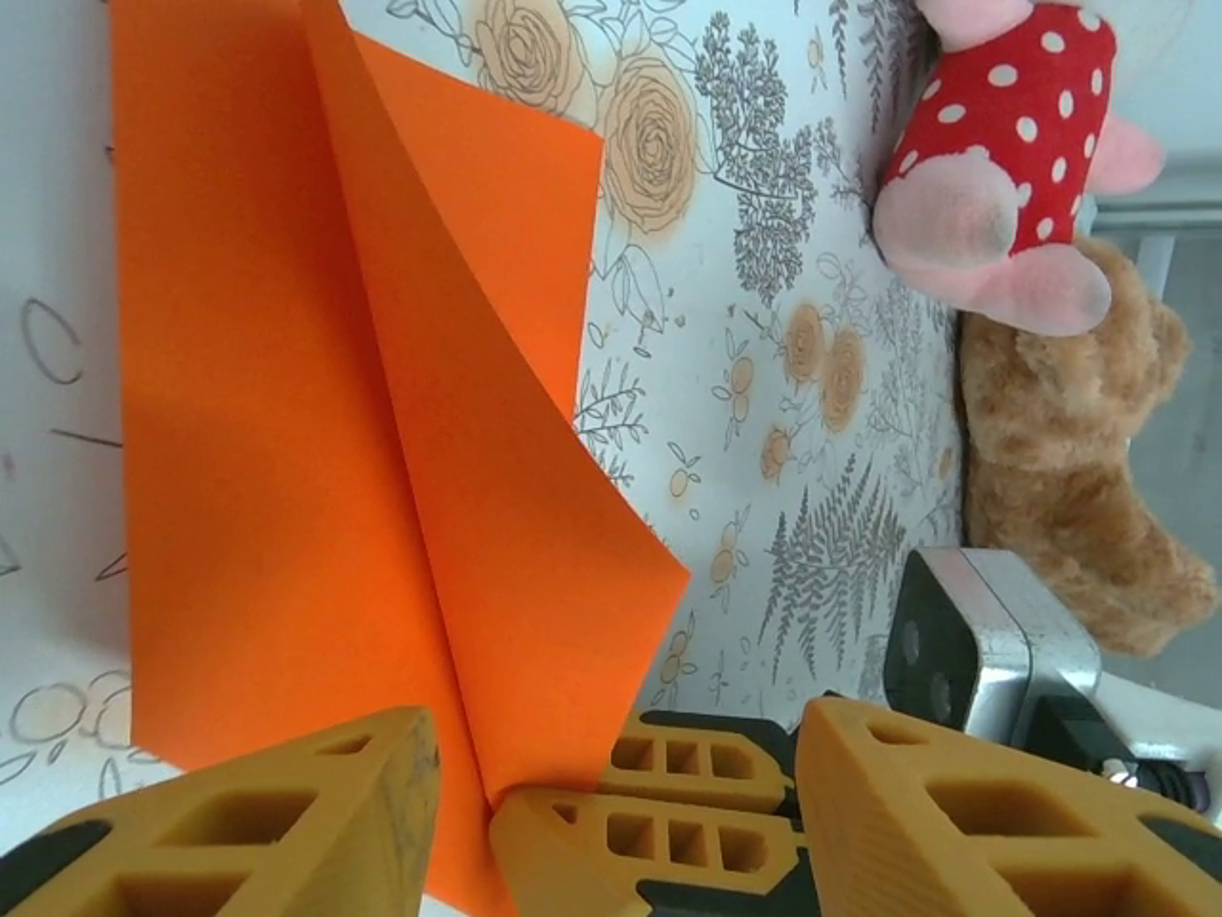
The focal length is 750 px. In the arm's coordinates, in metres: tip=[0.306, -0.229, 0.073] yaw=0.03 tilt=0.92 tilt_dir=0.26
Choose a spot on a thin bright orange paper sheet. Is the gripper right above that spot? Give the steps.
Thin bright orange paper sheet: at (375, 520)
Going straight down, the gripper lands at: (360, 619)
Gap right in the picture ≈ 0.004 m
Gap up in the picture ≈ 0.016 m
Picture right, in the arm's axes = (cos(yaw), sin(yaw)) = (cos(0.03), sin(0.03)) = (1.000, 0.030)
Picture up, in the arm's axes = (-sin(yaw), cos(yaw)) = (-0.030, 1.000)
Move = gap right · picture right + gap up · picture up = 0.004 · (1.000, 0.030) + 0.016 · (-0.030, 1.000) = (0.004, 0.016) m
Target = tip + move = (0.306, -0.229) + (0.004, 0.016) = (0.310, -0.213) m
Distance to move = √(0.004² + 0.016²) = 0.016 m
Lined up (within 0.02 m)? 0.016 < 0.02, so yes
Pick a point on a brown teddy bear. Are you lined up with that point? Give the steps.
Brown teddy bear: at (1054, 405)
Going straight down, the gripper lands at: (360, 619)
Gap right in the picture ≈ 0.341 m
Gap up in the picture ≈ -0.014 m (measured in the arm's xy plane; from this camera angle, the point appears above the landing spot)
Picture right, in the arm's axes = (cos(yaw), sin(yaw)) = (cos(0.03), sin(0.03)) = (1.000, 0.030)
Picture up, in the arm's axes = (-sin(yaw), cos(yaw)) = (-0.030, 1.000)
Move = gap right · picture right + gap up · picture up = 0.341 · (1.000, 0.030) + (-0.014) · (-0.030, 1.000) = (0.341, -0.004) m
Target = tip + move = (0.306, -0.229) + (0.341, -0.004) = (0.647, -0.233) m
Distance to move = √(0.341² + (-0.004)²) = 0.341 m
Lined up (within 0.02 m)? 0.341 ≥ 0.02, so no
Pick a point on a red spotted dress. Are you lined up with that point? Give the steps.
Red spotted dress: at (1020, 100)
Going straight down, the gripper lands at: (360, 619)
Gap right in the picture ≈ 0.230 m
Gap up in the picture ≈ 0.105 m
Picture right, in the arm's axes = (cos(yaw), sin(yaw)) = (cos(0.03), sin(0.03)) = (1.000, 0.030)
Picture up, in the arm's axes = (-sin(yaw), cos(yaw)) = (-0.030, 1.000)
Move = gap right · picture right + gap up · picture up = 0.230 · (1.000, 0.030) + 0.105 · (-0.030, 1.000) = (0.227, 0.112) m
Target = tip + move = (0.306, -0.229) + (0.227, 0.112) = (0.533, -0.117) m
Distance to move = √(0.227² + 0.112²) = 0.253 m
Lined up (within 0.02 m)? 0.253 ≥ 0.02, so no
